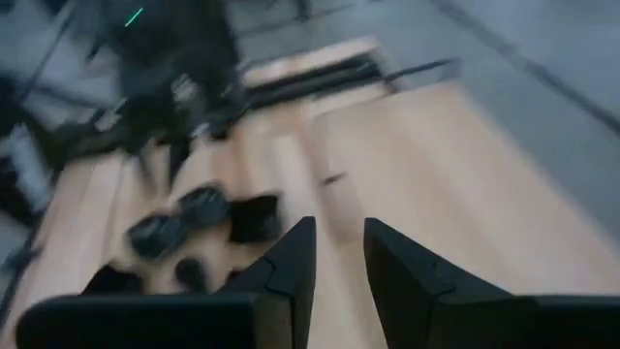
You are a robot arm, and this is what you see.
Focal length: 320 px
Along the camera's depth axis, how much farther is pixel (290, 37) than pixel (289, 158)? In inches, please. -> About 69.4 in further away.
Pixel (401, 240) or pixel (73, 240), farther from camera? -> Pixel (73, 240) is further.
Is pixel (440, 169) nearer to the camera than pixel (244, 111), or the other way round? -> Pixel (440, 169) is closest.
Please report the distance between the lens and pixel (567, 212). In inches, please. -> Roughly 11.7 in from the viewpoint.
